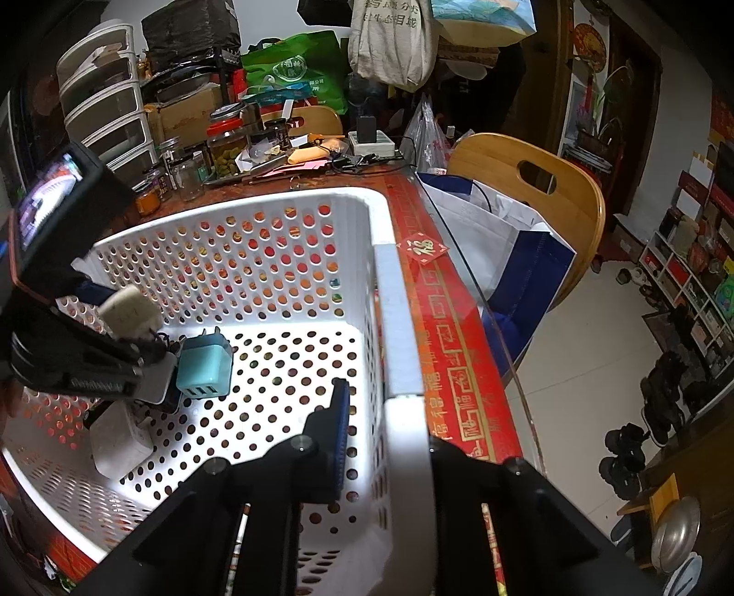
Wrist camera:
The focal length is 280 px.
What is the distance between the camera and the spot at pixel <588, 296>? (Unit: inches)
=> 53.7 inches
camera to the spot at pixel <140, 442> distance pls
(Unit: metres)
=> 0.155 metres
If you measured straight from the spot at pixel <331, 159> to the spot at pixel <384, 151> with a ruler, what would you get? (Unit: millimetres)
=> 133 millimetres
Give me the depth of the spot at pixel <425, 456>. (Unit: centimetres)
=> 7.6 centimetres
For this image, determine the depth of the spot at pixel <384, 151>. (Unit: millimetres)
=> 582 millimetres
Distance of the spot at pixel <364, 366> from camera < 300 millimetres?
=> yes
